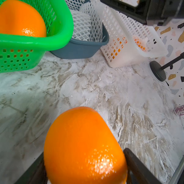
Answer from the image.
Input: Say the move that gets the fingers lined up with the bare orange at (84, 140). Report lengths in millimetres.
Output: left by 1, up by 30
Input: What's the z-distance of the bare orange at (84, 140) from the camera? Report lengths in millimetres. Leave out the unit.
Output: 71
